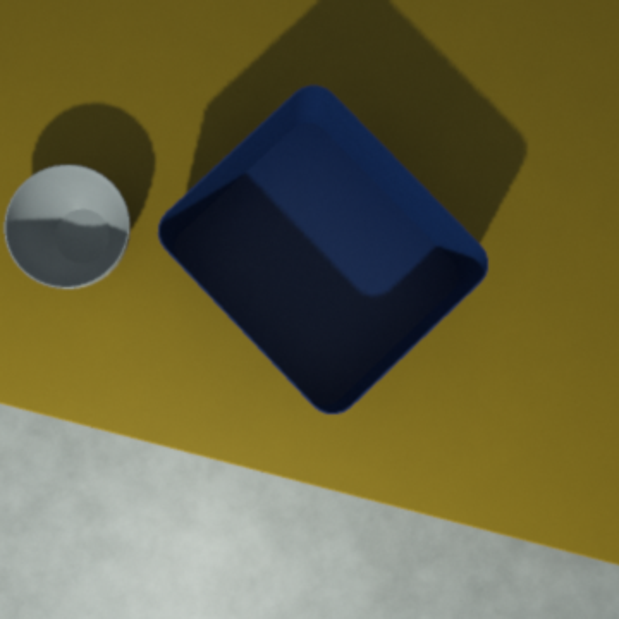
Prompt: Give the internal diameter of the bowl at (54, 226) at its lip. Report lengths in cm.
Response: Approximately 11.0 centimetres.

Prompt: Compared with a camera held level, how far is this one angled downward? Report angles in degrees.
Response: Approximately 85°.

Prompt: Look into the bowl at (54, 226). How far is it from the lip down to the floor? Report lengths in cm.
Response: Approximately 5.1 centimetres.

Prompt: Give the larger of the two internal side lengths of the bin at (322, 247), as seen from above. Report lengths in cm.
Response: Approximately 22.2 centimetres.

